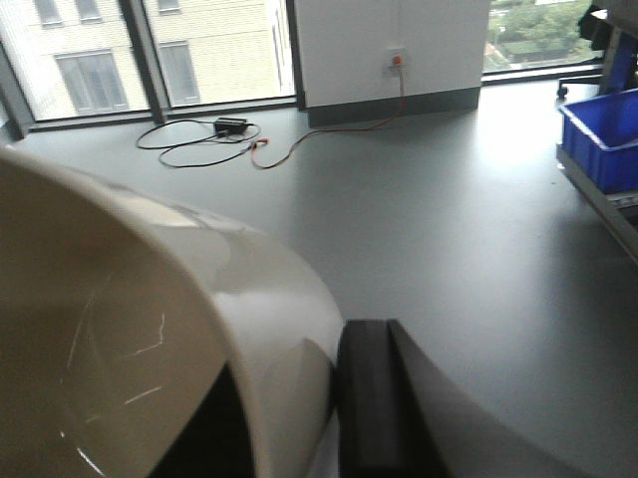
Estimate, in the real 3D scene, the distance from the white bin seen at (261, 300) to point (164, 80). about 297.8 centimeters
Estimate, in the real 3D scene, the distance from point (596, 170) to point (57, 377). about 166.2 centimeters
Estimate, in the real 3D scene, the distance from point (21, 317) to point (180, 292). about 5.1 centimeters
